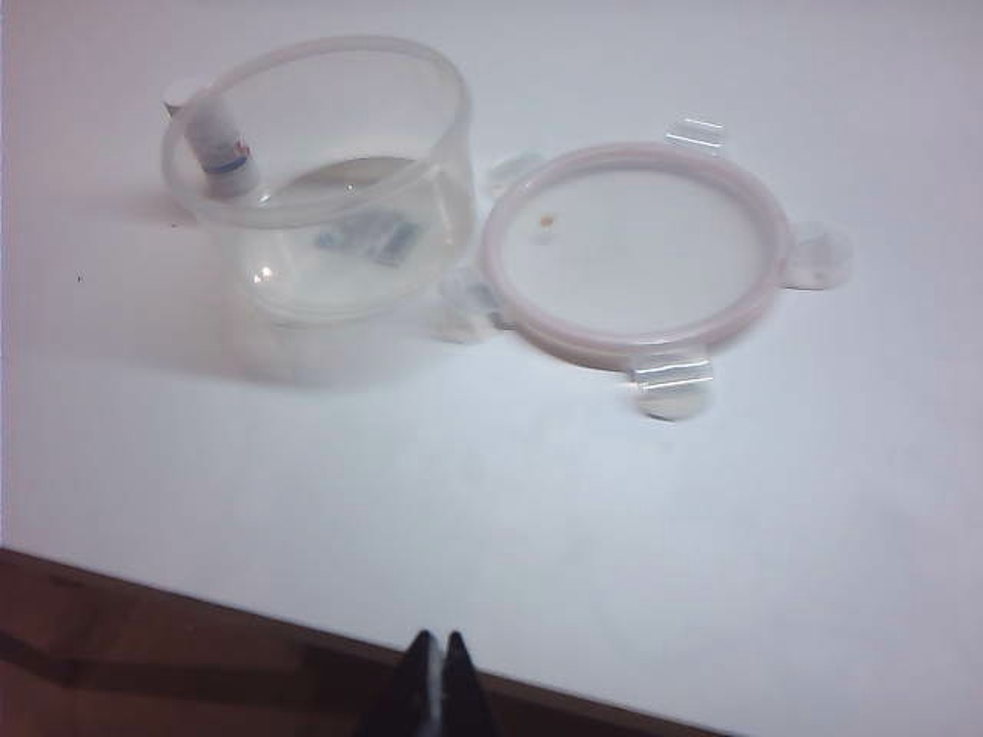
The Euclidean distance from the gripper fingertips to the lid at [625, 252] is 29.7 cm.
